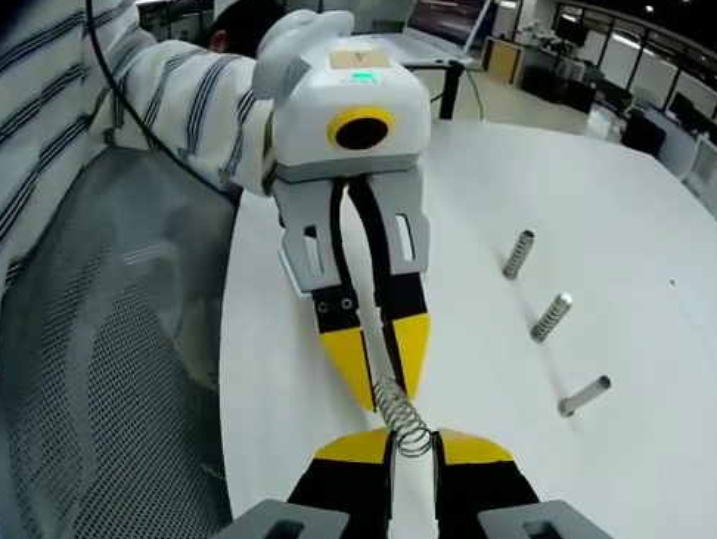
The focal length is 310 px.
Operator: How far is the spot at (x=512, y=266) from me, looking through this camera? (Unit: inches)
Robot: Estimated at 11.2 in.
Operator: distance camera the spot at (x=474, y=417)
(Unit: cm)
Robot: Somewhere near 20.6 cm.
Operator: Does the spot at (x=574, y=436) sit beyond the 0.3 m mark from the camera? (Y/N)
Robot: N
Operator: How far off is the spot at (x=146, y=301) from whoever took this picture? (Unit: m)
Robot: About 0.232 m.
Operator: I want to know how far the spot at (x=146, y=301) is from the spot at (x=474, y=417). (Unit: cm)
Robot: I'd say 29.1 cm.
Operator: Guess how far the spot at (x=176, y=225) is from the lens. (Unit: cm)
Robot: Close to 29.0 cm.
